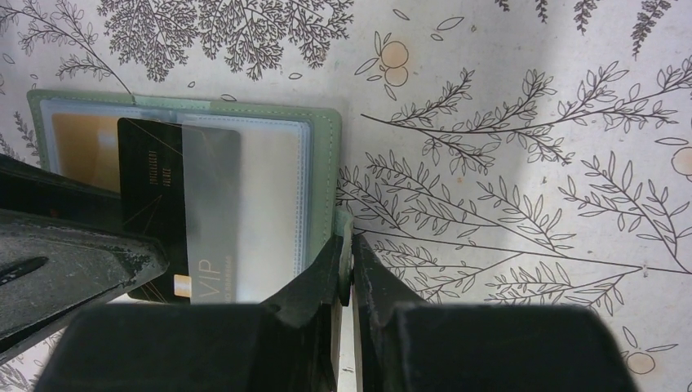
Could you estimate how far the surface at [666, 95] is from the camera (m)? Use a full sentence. Looking through the camera, the surface at [666, 95] is about 0.113 meters away.
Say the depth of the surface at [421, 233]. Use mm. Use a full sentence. The camera sees the surface at [421, 233] at a depth of 144 millimeters.
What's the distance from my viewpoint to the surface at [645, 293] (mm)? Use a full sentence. The camera sees the surface at [645, 293] at a depth of 127 millimeters.
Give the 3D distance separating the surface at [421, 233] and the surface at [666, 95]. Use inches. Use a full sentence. A straight line from the surface at [421, 233] to the surface at [666, 95] would be 3.6 inches long.
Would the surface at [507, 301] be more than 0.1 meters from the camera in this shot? yes
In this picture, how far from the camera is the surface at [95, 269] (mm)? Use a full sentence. The surface at [95, 269] has a depth from the camera of 128 millimeters.
